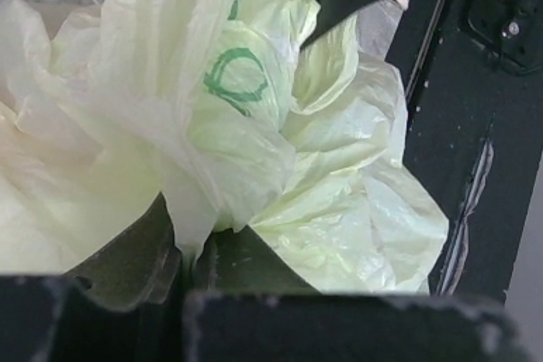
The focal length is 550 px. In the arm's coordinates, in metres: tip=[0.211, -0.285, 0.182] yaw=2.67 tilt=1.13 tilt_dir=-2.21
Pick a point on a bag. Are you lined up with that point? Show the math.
Bag: at (6, 158)
Where the gripper would land if it went straight down: (202, 185)
Offset right in the picture ≈ -0.051 m
Offset up in the picture ≈ 0.009 m
Picture right, in the arm's axes = (cos(yaw), sin(yaw)) = (cos(2.67), sin(2.67)) = (-0.891, 0.454)
Picture up, in the arm's axes = (-sin(yaw), cos(yaw)) = (-0.454, -0.891)
Move = offset right × picture right + offset up × picture up = -0.051 × (-0.891, 0.454) + 0.009 × (-0.454, -0.891) = (0.041, -0.031) m
New position = tip + move = (0.211, -0.285) + (0.041, -0.031) = (0.252, -0.316) m
Length of the move = √(0.041² + (-0.031)²) = 0.051 m
Lined up (within 0.02 m)? 0.051 ≥ 0.02, so no
